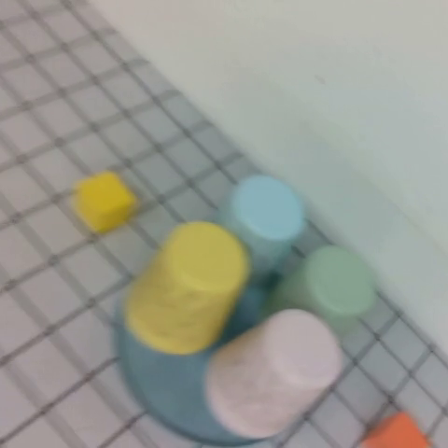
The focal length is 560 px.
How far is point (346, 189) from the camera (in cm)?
58.3
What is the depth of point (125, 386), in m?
0.47
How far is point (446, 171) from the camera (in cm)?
50.1
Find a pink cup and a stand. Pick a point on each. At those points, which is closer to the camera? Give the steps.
Pink cup: pixel (272, 374), depth ~ 37.5 cm
Stand: pixel (154, 378), depth ~ 47.9 cm
Comparison: 37.5 < 47.9
Answer: pink cup
